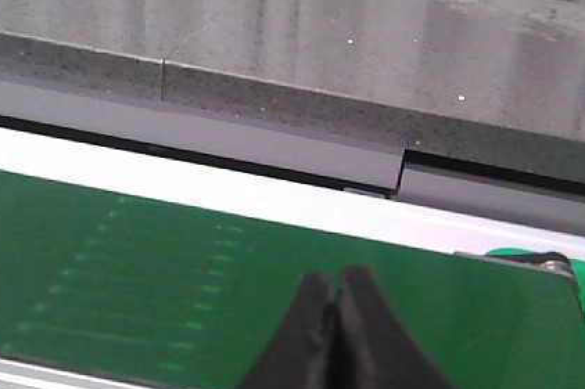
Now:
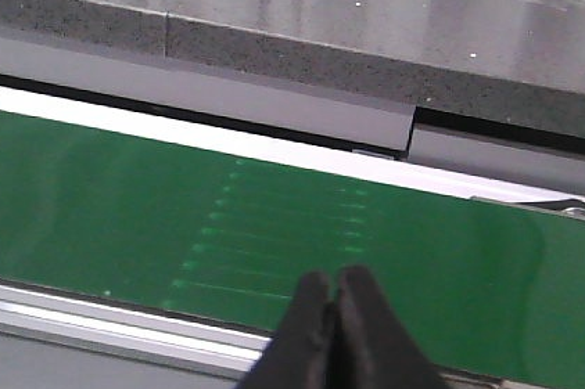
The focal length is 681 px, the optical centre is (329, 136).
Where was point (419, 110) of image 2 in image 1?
[408, 152]
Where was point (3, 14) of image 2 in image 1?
[4, 60]
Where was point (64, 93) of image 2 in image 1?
[63, 134]
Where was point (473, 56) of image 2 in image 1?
[461, 98]
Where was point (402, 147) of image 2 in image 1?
[392, 185]
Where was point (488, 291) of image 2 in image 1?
[466, 355]
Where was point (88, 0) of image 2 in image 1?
[86, 47]
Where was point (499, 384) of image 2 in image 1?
out of view
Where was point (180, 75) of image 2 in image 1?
[176, 117]
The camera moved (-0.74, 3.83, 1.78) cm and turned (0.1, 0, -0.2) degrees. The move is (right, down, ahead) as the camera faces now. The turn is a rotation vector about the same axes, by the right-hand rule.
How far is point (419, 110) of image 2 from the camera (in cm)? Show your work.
In image 1: (408, 152)
Lens distortion: small
Corrected for the turn = (408, 152) rotated by (-0.1, 0, 0.2) degrees = (408, 153)
Shift in y = 153 - 110 = 43 px
Pixels from centre = 153 - 136 = 17 px
Depth = (focal length * move down - pixels from centre * move ahead) / shift = (681 * 3.83 - 17 * 1.78) / 43 = (2608.23 - 30.26) / 43 = 2577.97 / 43 = 60.0 cm
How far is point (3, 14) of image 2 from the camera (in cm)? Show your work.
In image 1: (4, 60)
Lens distortion: small
Corrected for the turn = (4, 60) rotated by (-0.1, 0, 0.2) degrees = (4, 60)
Shift in y = 60 - 14 = 46 px
Pixels from centre = 60 - 136 = -76 px
Depth = (focal length * move down - pixels from centre * move ahead) / shift = (681 * 3.83 - (-76) * 1.78) / 46 = (2608.23 - (-135.28)) / 46 = 2743.51 / 46 = 59.6 cm
